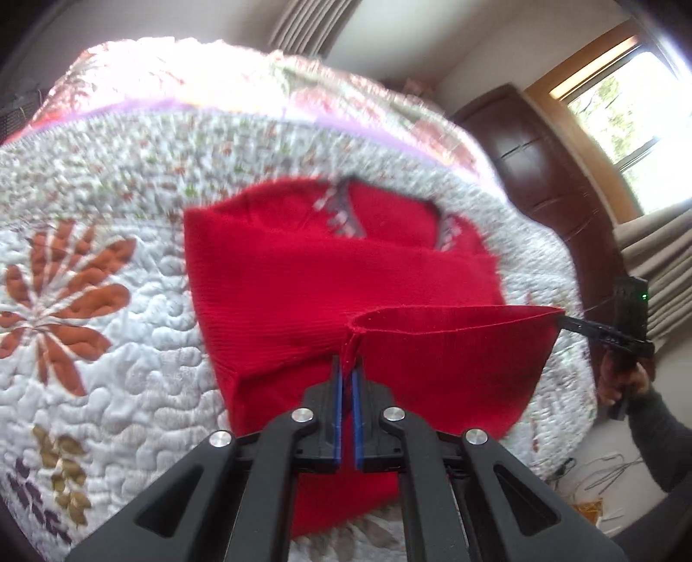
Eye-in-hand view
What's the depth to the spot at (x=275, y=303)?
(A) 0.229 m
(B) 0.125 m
(A)
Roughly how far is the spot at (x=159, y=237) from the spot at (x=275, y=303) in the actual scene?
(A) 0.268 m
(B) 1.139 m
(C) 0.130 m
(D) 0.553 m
(C)
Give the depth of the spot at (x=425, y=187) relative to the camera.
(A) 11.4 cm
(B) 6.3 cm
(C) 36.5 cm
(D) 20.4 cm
(C)
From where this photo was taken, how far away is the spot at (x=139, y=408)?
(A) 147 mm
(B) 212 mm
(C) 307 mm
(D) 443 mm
(A)
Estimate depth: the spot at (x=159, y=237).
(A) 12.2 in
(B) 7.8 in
(B)
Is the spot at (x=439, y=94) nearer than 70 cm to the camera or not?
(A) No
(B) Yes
(A)
